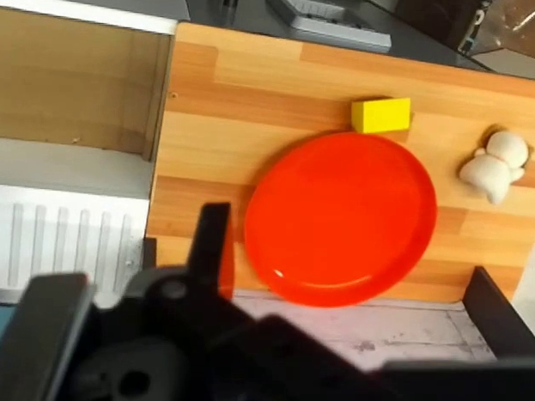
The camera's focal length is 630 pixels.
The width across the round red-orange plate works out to 0.184 meters.
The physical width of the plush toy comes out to 0.063 meters.
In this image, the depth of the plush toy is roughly 0.592 meters.
